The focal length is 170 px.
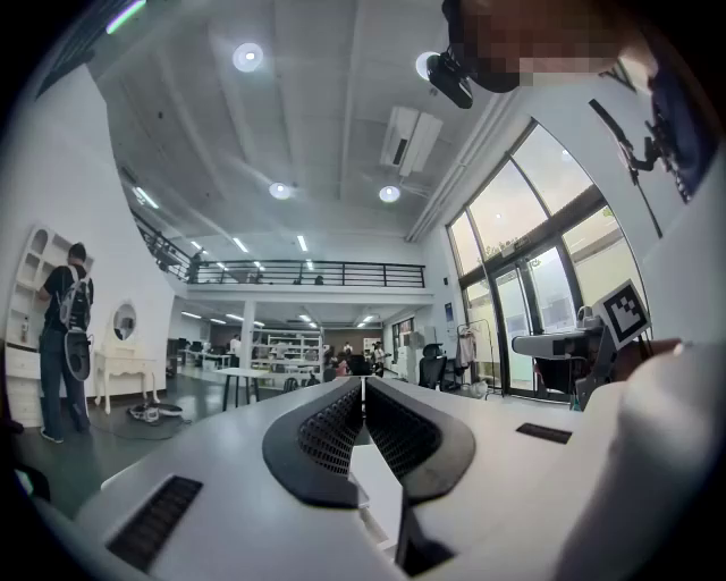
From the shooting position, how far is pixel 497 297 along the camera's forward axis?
9.883 feet

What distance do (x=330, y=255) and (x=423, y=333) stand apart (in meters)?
3.869

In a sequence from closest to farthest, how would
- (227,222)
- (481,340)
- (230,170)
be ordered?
(481,340), (230,170), (227,222)

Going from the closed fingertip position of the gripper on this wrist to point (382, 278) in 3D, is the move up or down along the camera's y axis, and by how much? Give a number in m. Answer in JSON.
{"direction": "up", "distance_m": 0.485}

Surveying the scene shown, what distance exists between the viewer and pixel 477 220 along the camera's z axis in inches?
142.51

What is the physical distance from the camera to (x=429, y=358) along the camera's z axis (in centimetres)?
183.7

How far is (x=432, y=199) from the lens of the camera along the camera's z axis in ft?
13.256

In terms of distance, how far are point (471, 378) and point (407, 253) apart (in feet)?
13.752

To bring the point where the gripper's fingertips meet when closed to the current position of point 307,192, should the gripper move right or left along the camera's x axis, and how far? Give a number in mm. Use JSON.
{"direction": "left", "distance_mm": 1833}

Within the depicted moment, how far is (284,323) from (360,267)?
4.304 metres

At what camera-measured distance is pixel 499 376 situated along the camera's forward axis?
2.643 metres

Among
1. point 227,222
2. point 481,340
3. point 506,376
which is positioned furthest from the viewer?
point 227,222

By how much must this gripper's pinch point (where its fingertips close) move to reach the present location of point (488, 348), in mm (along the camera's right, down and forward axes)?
(2677, 1147, 2925)

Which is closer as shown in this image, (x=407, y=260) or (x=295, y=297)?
(x=295, y=297)

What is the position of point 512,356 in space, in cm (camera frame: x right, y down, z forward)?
(278.4, 119.6, 244.0)

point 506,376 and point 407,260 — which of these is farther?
point 407,260

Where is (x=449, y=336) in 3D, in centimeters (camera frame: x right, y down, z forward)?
(230.7, 115.6, 410.1)

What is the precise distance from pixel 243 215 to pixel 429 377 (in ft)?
23.778

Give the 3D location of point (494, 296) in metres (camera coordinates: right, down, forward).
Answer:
(2.759, 0.093, 3.038)

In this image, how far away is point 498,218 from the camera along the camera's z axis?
297.4 centimetres

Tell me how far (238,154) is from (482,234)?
7127 millimetres

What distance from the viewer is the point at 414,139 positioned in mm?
2752

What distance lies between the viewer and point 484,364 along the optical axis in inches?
121.68

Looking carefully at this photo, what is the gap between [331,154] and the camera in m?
4.111

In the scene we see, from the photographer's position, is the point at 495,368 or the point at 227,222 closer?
the point at 495,368

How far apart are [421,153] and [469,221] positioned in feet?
6.782

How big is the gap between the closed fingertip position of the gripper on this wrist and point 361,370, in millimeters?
3345
